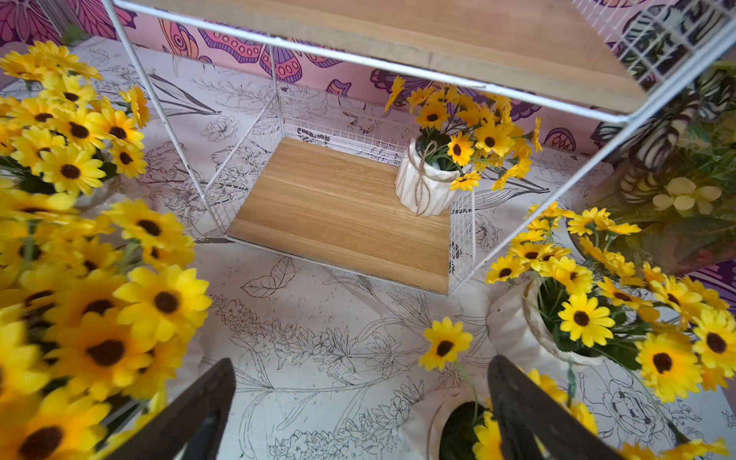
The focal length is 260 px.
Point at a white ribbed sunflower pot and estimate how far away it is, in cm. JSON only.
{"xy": [427, 200], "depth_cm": 35.1}
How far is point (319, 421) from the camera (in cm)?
25.2
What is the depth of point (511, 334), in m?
0.281
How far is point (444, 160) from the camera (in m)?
0.318
